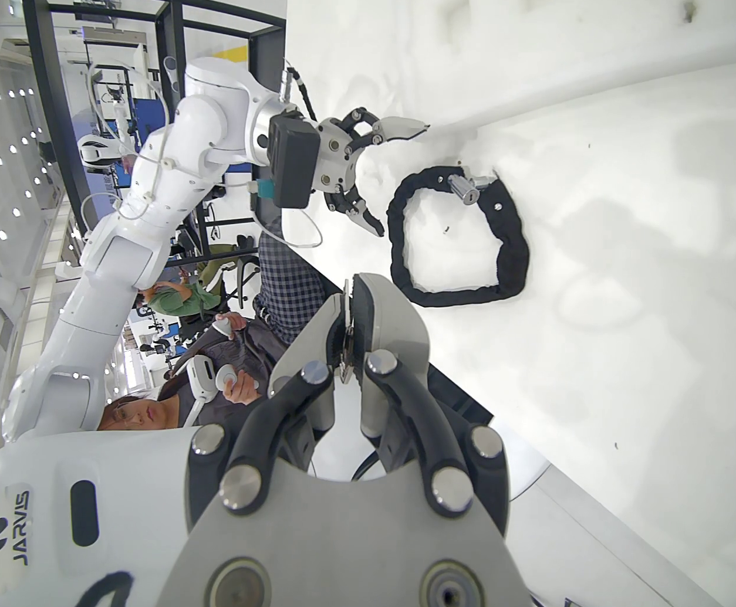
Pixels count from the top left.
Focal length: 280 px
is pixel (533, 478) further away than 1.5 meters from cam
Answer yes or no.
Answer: no
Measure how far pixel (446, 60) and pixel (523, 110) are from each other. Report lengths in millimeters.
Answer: 100
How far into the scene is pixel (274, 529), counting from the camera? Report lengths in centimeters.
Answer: 5.3
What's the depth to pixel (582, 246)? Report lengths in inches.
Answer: 10.7
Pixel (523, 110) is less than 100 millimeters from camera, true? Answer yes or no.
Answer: no
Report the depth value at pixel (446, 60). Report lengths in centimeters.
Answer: 28.7
